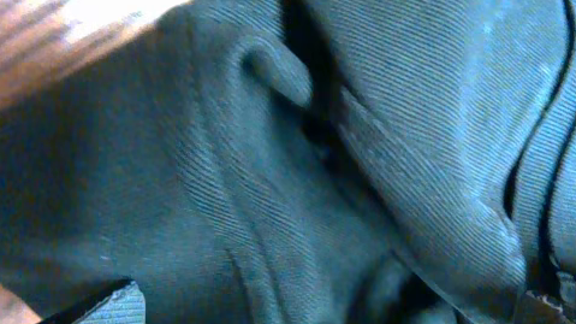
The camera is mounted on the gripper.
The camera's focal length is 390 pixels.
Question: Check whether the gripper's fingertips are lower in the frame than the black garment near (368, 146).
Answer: Yes.

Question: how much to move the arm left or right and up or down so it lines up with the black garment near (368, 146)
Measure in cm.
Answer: Before approaching the black garment, the arm must first move 0.9 cm to the right and 3.9 cm up.

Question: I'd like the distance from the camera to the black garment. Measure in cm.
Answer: Measured from the camera, the black garment is 8.2 cm away.

